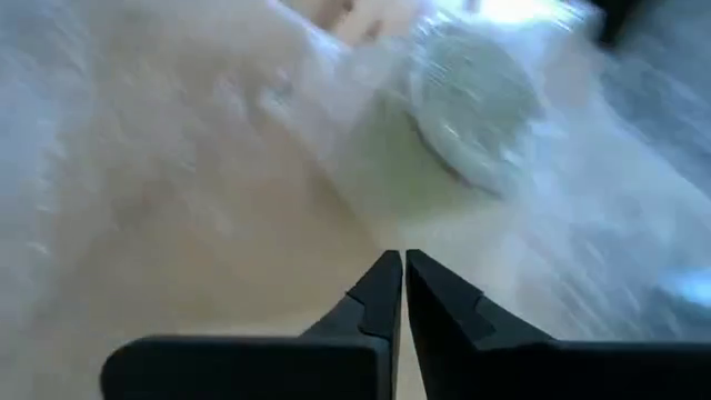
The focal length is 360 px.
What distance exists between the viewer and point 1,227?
6.53 inches

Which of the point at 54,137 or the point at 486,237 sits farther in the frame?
the point at 486,237

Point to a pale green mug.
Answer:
[446, 127]

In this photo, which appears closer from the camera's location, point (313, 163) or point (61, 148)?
point (61, 148)

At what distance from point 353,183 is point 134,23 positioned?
168 millimetres

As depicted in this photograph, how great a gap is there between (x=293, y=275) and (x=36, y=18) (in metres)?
0.201

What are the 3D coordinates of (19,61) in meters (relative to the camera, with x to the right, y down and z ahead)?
(-0.178, -0.075, 0.187)

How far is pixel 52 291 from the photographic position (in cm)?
16.7

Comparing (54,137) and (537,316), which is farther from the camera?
(537,316)

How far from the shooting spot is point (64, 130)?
0.187 meters

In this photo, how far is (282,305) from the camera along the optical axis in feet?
0.684

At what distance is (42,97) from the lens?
0.614 ft

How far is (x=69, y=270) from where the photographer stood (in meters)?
0.172

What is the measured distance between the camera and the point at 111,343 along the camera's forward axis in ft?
0.559

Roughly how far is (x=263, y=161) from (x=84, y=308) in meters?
0.120

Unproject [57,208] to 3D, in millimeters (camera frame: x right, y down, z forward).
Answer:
(-150, 2, 176)

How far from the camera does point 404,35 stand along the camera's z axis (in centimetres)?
31.4

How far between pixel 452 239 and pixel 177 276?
187 mm
